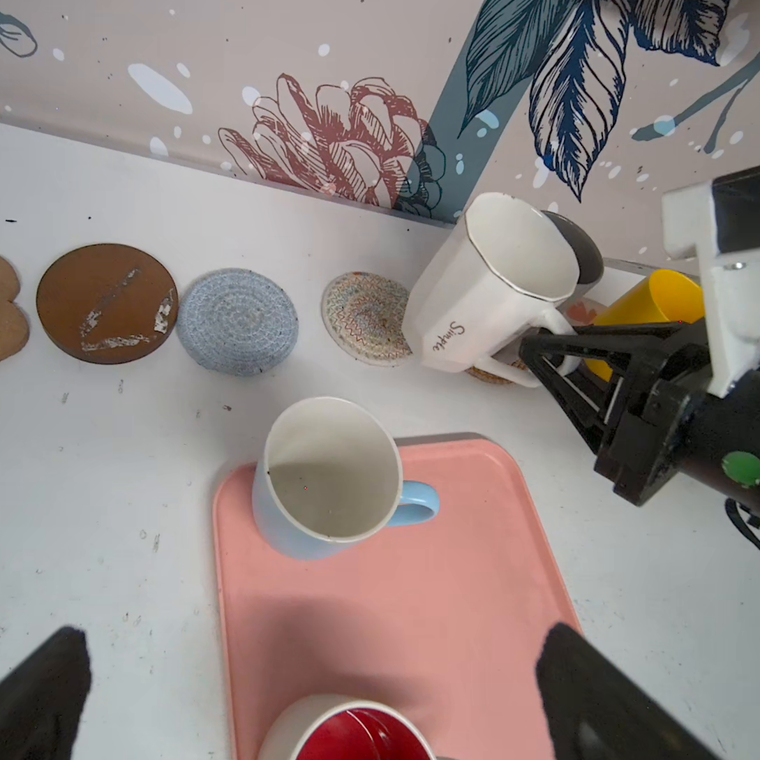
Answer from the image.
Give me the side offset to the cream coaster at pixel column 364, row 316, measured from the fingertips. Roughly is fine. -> 0.06 m to the right
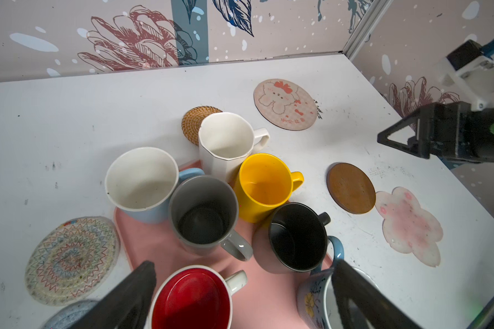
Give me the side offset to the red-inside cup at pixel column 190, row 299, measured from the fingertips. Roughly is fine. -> 0.07 m to the left
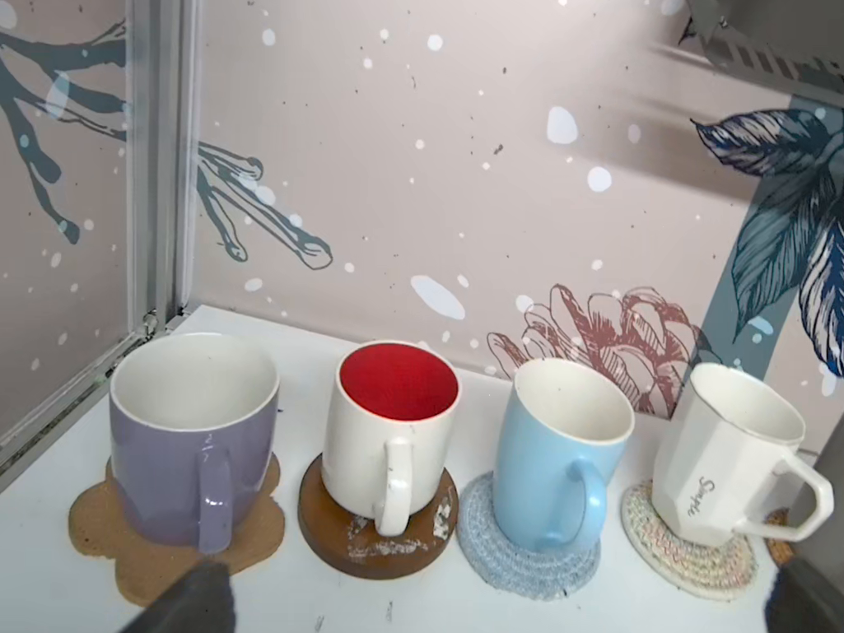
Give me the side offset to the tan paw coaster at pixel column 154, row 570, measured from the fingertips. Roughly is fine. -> 0.19 m to the left
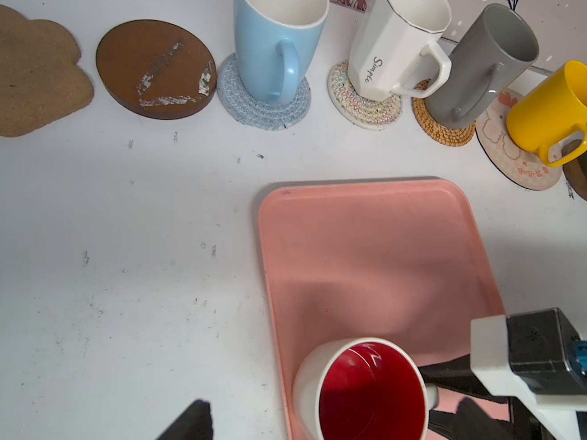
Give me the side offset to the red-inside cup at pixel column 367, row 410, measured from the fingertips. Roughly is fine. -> 0.04 m to the right
